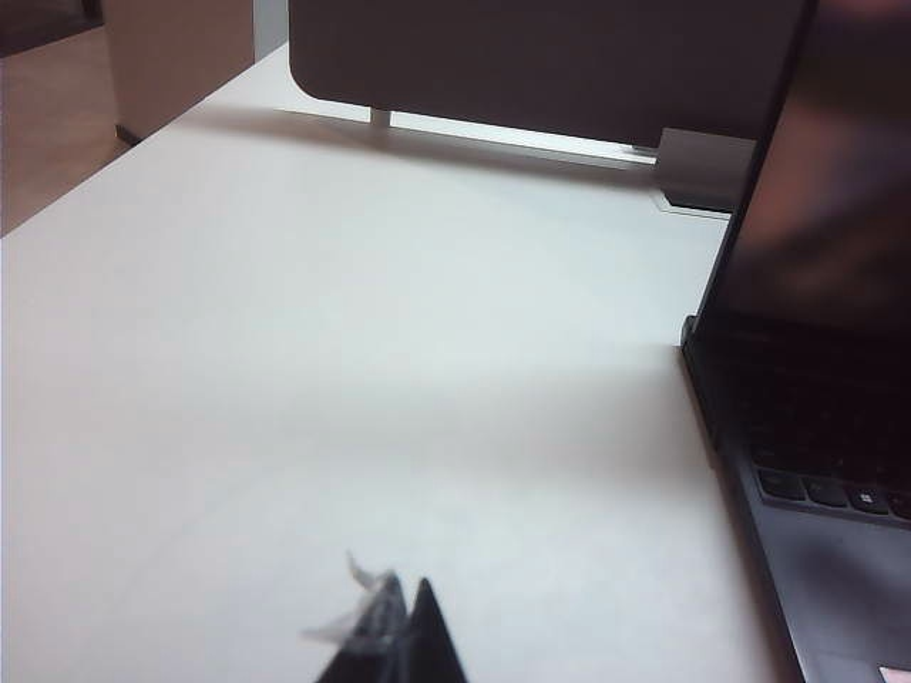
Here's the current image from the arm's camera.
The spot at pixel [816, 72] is 17.5 centimetres above the table.
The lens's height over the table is 21.9 centimetres.
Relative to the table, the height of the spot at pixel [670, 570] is 0.0 centimetres.
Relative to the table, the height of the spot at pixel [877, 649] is 1.8 centimetres.
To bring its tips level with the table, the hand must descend 13.4 centimetres.
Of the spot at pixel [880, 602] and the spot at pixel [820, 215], the spot at pixel [820, 215] is higher.
